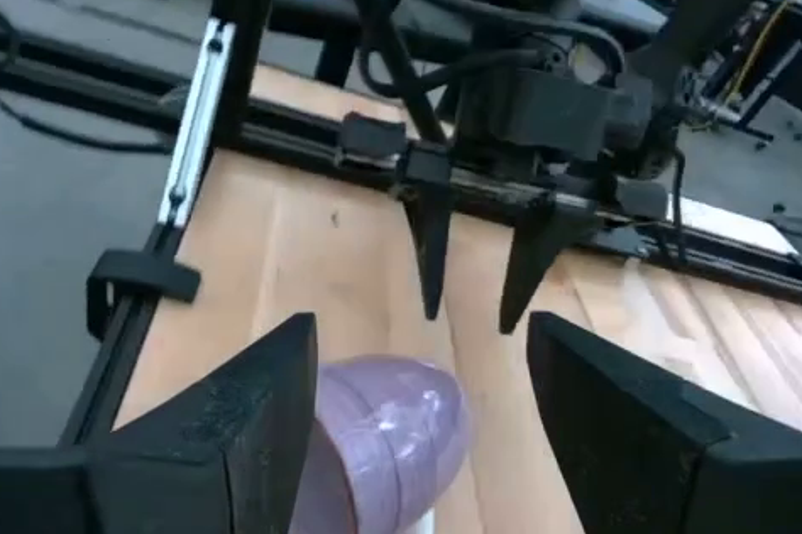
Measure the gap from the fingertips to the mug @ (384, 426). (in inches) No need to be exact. approximately 5 in
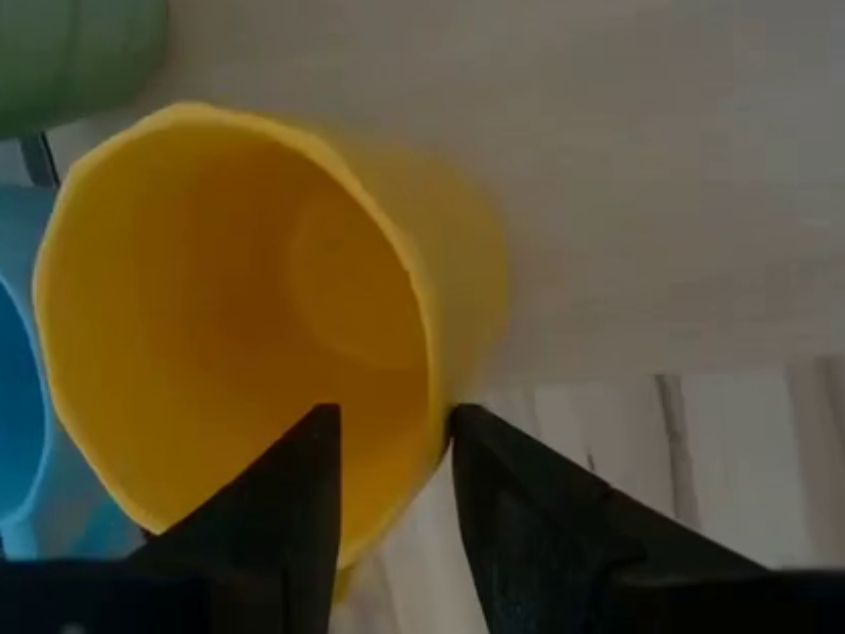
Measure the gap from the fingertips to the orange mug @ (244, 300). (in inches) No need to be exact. approximately 3 in
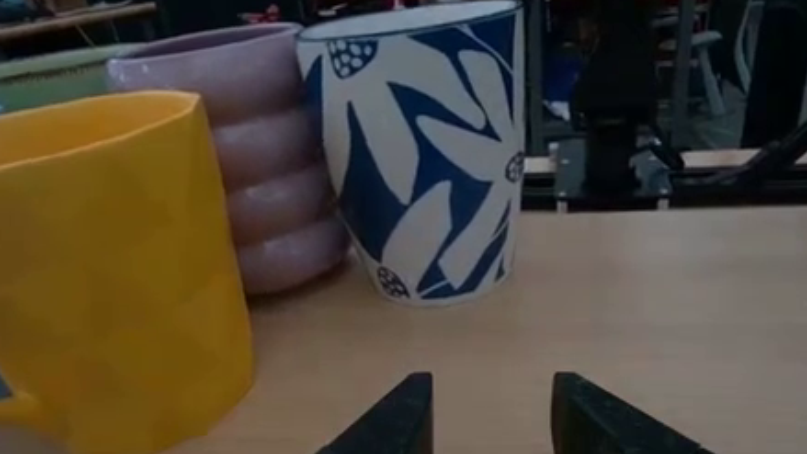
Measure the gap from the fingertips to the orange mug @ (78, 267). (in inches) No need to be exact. approximately 5 in
